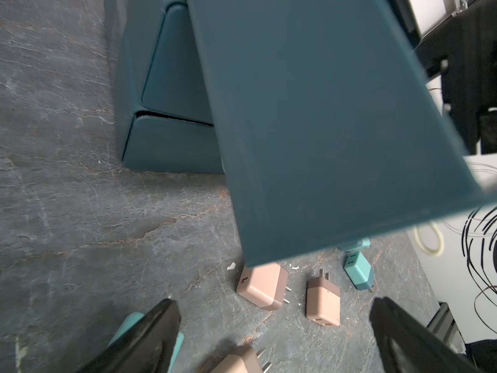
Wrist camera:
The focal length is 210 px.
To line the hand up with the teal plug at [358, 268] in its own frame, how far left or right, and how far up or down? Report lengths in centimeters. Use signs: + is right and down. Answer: (13.8, 17.7)
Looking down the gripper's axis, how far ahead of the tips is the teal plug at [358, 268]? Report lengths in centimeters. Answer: 18.8
